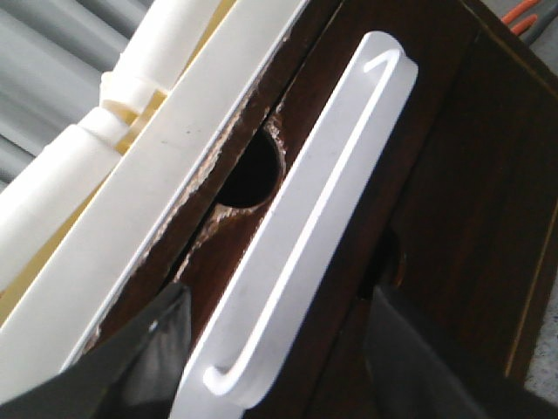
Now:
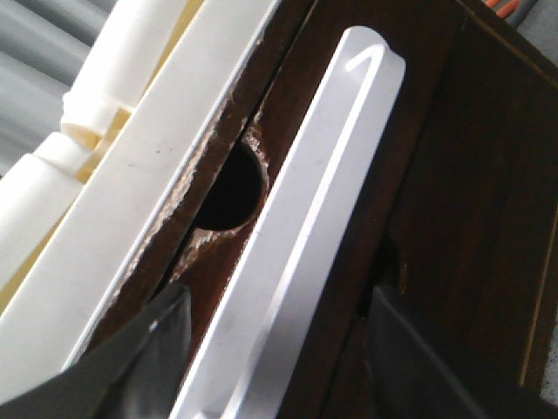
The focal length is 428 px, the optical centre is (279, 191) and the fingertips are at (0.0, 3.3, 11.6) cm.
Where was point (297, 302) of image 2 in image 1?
[303, 277]
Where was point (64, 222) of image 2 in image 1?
[103, 187]
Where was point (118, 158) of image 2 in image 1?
[152, 135]
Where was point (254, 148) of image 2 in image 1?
[274, 136]
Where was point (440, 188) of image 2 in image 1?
[442, 186]
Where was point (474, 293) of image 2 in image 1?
[468, 287]
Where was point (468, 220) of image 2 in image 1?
[466, 218]
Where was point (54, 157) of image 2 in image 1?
[96, 129]
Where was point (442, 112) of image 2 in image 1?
[450, 116]
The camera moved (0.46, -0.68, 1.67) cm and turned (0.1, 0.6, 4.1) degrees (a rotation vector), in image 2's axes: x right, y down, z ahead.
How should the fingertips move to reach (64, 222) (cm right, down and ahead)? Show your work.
Match in image 1: (103, 187)
Lens distortion: small
Without the rotation = (103, 187) rotated by (-0.1, -0.6, -4.1) degrees = (98, 201)
Shift in x = 98 - 64 = 34 px
Pixels from centre = 98 - 279 = -181 px
Depth = (focal length * move right - pixels from centre * move ahead) / shift = (428 * 0.46 - (-181) * 1.67) / 34 = (196.88 - (-302.27)) / 34 = 499.15 / 34 = 14.7 cm
Right of the camera = (x - centre x) * depth / focal length = (64 - 279) * 14.7 / 428 = -7.4 cm
Down from the camera = (y - centre y) * depth / focal length = (222 - 191) * 14.7 / 428 = 1.1 cm
From the fingertips = (right, down, depth) - fingertips = (-7.4, 1.1, 14.7) - (0.0, 3.3, 11.6) = (-7.4, -2.2, 3.1) cm
Between the fingers? no
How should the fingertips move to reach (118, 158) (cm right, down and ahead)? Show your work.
Match in image 1: (152, 135)
Lens distortion: small
Without the rotation = (152, 135) rotated by (-0.1, -0.6, -4.1) degrees = (143, 145)
Shift in x = 143 - 118 = 25 px
Pixels from centre = 143 - 279 = -136 px
Depth = (focal length * move right - pixels from centre * move ahead) / shift = (428 * 0.46 - (-136) * 1.67) / 25 = (196.88 - (-227.12)) / 25 = 424 / 25 = 17.0 cm
Right of the camera = (x - centre x) * depth / focal length = (118 - 279) * 17.0 / 428 = -6.4 cm
Down from the camera = (y - centre y) * depth / focal length = (158 - 191) * 17.0 / 428 = -1.3 cm
From the fingertips = (right, down, depth) - fingertips = (-6.4, -1.3, 17.0) - (0.0, 3.3, 11.6) = (-6.4, -4.6, 5.4) cm
Between the fingers? no
